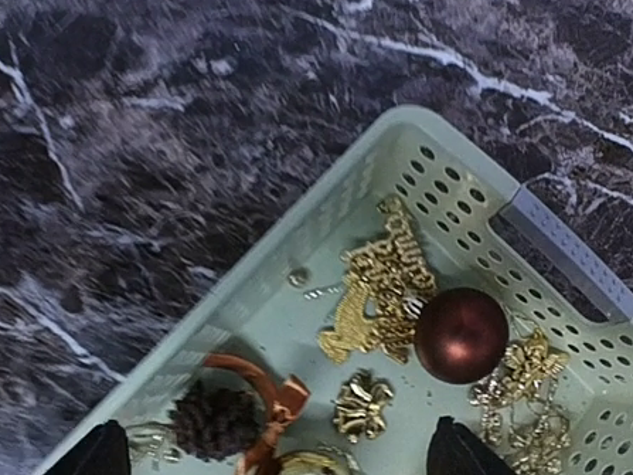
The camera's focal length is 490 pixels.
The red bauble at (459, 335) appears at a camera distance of 22.1 cm.
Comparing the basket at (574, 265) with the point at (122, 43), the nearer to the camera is the basket at (574, 265).
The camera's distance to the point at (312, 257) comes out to 26.6 cm.
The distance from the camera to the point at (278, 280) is 24.7 cm.
